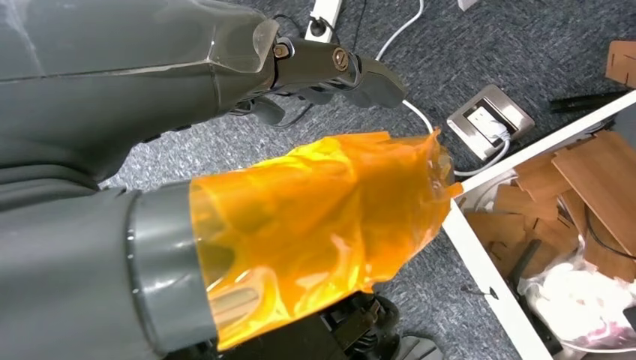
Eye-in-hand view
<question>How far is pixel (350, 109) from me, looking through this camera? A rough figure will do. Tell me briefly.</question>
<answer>640 mm or so.</answer>
